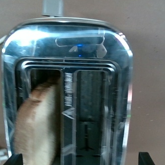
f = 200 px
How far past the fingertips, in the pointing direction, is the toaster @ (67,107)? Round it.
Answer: 7 centimeters
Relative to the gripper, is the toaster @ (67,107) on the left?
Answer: yes
